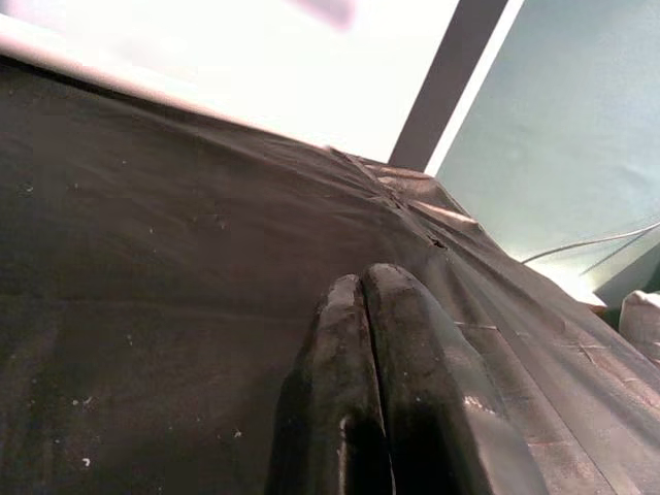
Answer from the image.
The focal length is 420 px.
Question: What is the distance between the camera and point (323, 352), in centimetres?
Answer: 6.6 cm

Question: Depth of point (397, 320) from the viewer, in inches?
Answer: 2.7 in

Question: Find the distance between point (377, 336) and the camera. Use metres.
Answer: 0.069 m

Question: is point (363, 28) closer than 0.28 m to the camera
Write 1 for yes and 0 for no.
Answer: 0

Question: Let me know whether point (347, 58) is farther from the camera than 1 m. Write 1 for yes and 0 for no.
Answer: 0

